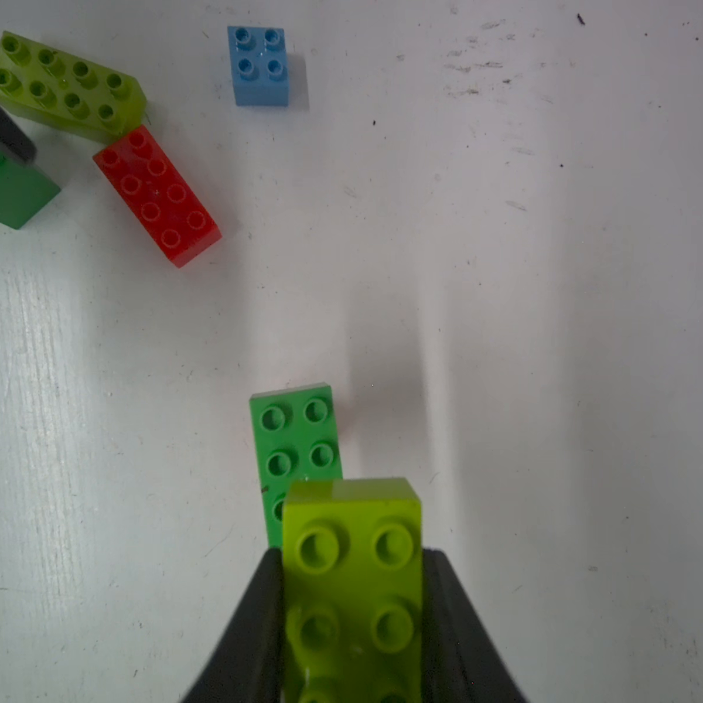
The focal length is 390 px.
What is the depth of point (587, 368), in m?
0.293
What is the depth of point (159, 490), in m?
0.231
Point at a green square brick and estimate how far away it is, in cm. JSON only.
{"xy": [4, 188], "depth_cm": 18.9}
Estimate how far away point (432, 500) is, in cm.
26.7
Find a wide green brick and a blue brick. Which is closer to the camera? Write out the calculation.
Wide green brick: at (54, 89), depth: about 20.3 cm
Blue brick: at (258, 45), depth: about 22.5 cm
Depths: 20.3 < 22.5
Closer: wide green brick
